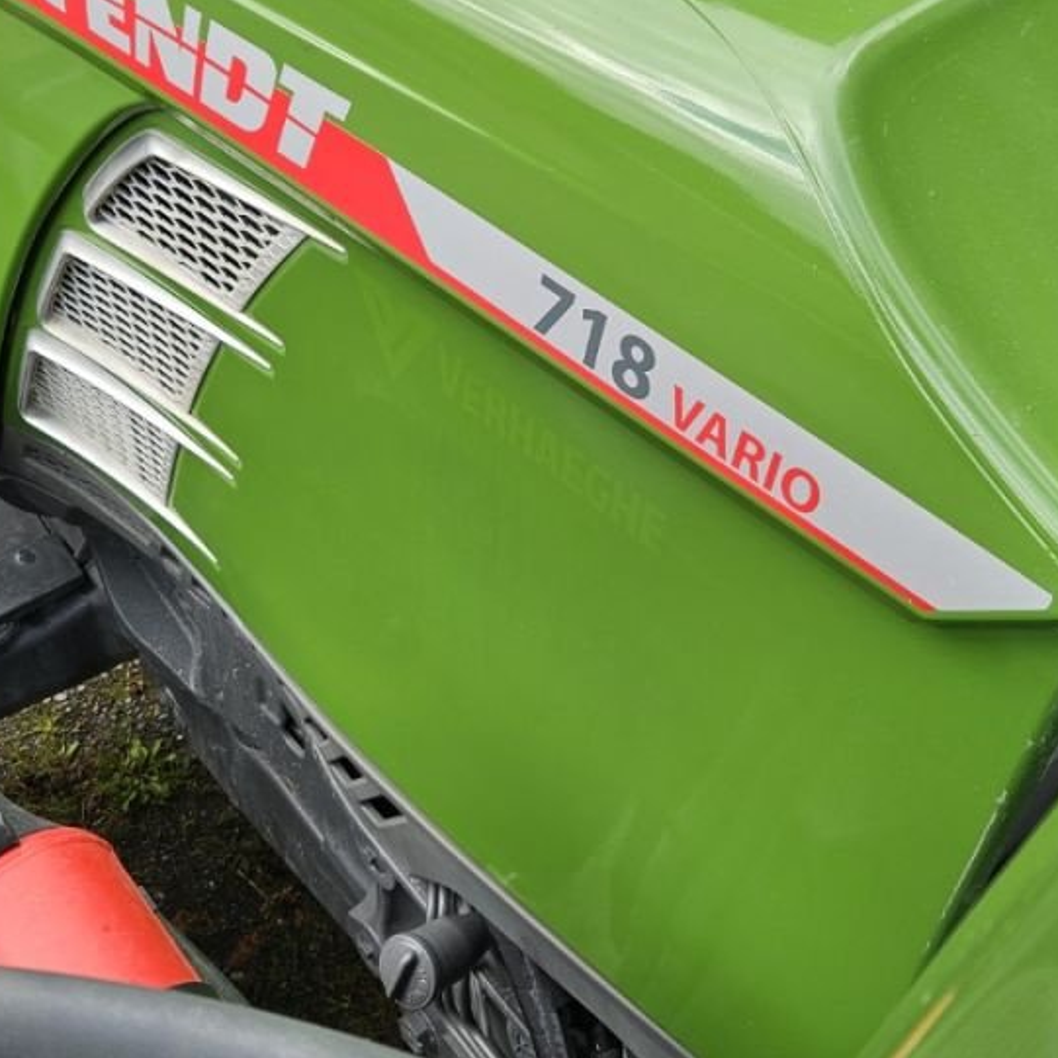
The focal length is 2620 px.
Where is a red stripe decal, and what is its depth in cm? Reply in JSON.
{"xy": [491, 268], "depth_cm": 197.5}
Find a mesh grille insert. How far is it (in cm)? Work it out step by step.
Pixel: (196, 229)
Edge pixels: (108, 186), (278, 263)
Size in the image = sqrt((278 - 108)^2 + (263 - 186)^2) = 187 px
Actual size ≈ 16.5 cm
Distance from the camera = focal length * actual size / size in the image = 2620 * 16.5 / 187 = 231.2 cm
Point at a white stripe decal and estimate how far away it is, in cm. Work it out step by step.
Pixel: (716, 413)
Edge pixels: (386, 163), (1037, 609)
Size in the image = sqrt((1037 - 386)^2 + (609 - 163)^2) = 789 px
Actual size ≈ 55.8 cm
Distance from the camera = focal length * actual size / size in the image = 2620 * 55.8 / 789 = 185.3 cm
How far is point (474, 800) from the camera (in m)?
2.189
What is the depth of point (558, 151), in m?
1.916
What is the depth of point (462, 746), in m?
2.185
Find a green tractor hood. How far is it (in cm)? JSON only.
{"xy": [642, 231], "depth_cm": 187.2}
